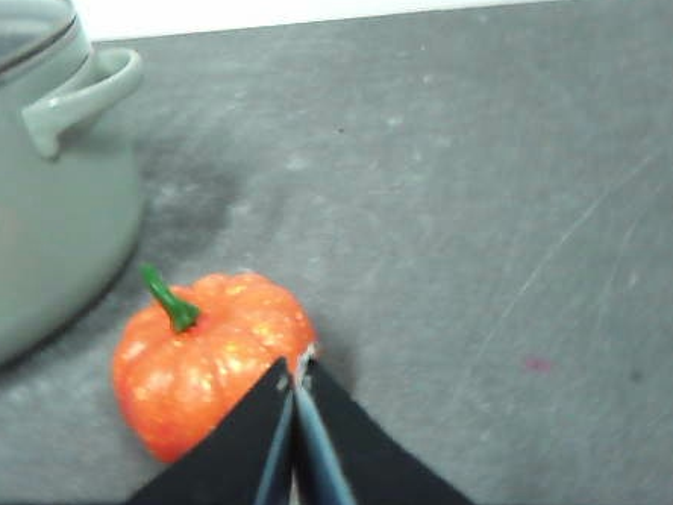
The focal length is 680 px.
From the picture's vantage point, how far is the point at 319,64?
0.65 metres

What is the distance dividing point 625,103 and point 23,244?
0.40 metres

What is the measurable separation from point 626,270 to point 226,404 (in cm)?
20.6

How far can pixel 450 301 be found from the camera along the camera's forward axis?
1.103ft

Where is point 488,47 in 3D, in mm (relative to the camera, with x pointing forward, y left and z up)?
(614, -134, 182)

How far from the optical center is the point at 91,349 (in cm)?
34.3

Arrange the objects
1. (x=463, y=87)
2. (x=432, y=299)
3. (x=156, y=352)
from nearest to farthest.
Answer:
(x=156, y=352), (x=432, y=299), (x=463, y=87)

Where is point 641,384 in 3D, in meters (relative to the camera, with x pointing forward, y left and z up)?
(0.280, -0.120, -0.052)

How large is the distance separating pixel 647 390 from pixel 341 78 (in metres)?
0.41

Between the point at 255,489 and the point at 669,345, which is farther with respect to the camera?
the point at 669,345

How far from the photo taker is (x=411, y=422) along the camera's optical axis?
0.28 meters

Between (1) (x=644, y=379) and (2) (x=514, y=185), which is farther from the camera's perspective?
(2) (x=514, y=185)

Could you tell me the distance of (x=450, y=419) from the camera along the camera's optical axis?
0.908 feet

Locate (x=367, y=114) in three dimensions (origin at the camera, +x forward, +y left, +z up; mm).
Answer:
(537, -24, 109)

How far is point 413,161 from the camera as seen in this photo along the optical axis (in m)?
0.46

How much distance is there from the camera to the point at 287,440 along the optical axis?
4.38 inches

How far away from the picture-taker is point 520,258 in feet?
1.17

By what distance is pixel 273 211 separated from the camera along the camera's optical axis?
0.43m

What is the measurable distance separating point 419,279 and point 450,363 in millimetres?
62

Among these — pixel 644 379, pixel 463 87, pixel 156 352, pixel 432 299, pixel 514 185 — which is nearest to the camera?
pixel 156 352

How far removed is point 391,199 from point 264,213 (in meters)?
0.08

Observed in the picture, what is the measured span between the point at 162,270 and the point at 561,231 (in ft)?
0.73

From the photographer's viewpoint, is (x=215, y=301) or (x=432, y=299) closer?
(x=215, y=301)
